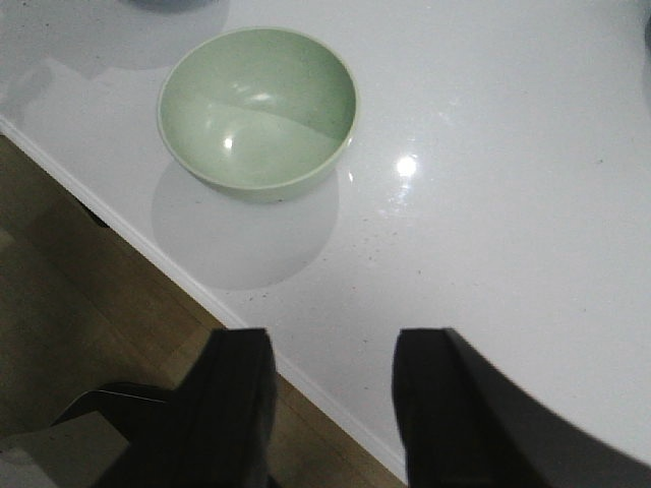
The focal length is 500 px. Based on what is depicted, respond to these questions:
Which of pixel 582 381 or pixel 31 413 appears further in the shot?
pixel 31 413

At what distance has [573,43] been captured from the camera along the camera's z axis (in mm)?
432

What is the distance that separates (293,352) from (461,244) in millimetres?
139

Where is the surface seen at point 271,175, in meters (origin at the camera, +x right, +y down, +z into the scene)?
(-0.038, -0.042, 0.368)

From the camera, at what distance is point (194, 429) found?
79mm

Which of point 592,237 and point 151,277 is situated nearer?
point 592,237

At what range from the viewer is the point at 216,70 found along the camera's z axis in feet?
1.179

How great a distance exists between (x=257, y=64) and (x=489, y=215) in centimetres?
20.1

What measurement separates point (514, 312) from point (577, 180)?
0.119 m

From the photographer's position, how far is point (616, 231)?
0.358 m

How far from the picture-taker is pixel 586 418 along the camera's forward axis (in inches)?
12.06

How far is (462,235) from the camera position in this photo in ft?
1.169

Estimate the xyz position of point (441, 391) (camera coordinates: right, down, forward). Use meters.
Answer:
(0.021, 0.028, 0.089)

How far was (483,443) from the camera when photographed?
0.252ft

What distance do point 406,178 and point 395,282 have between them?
0.271 feet

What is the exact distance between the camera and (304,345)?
32.4cm

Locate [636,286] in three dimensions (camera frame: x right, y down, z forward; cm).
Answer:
(21.2, 3.6, 34.1)

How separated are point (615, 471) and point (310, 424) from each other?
1.042 meters

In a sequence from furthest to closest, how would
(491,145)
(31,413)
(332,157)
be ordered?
(31,413)
(491,145)
(332,157)

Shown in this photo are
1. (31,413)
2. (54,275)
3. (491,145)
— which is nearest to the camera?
(491,145)

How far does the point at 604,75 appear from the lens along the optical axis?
1.369 ft

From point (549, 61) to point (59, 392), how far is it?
1.059 meters

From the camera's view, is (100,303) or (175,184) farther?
(100,303)
